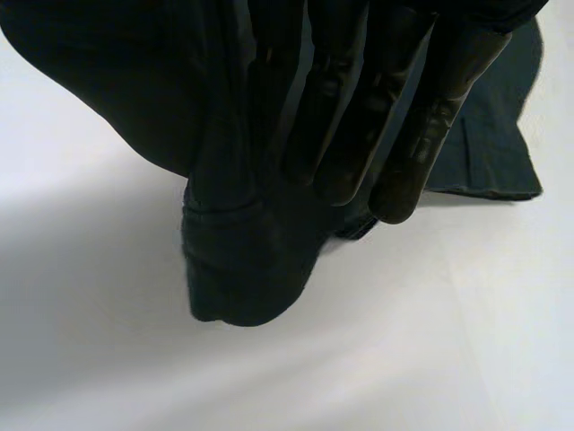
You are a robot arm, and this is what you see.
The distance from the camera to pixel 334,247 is 0.42 m.
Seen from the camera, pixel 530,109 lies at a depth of 0.52 m.
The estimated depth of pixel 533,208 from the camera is 0.50 m.
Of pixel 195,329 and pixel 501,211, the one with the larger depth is pixel 501,211.
